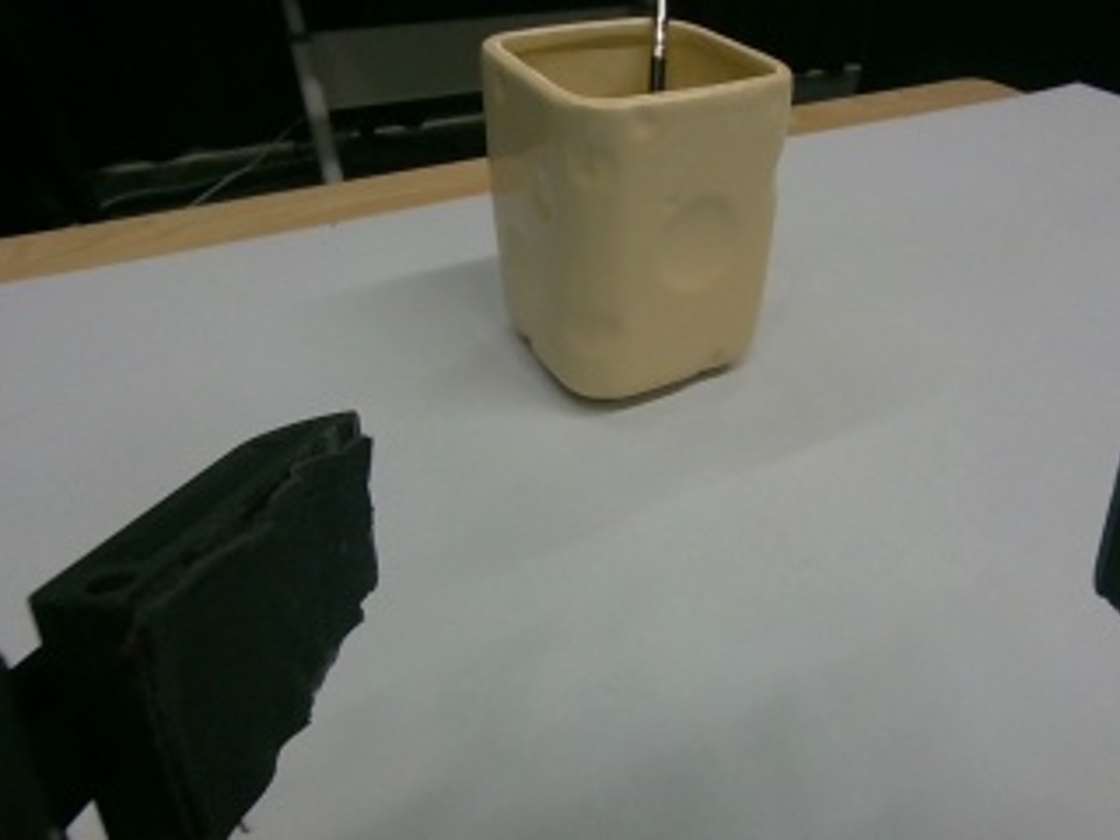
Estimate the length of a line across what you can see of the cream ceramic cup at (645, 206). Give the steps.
Actual size: about 9.8 cm
Opposite edges: (496, 218), (776, 197)
Size in the image = sqrt((776 - 496)^2 + (218 - 197)^2) = 281 px
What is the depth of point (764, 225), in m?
0.26
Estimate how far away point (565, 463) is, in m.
0.26
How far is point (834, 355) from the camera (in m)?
0.31
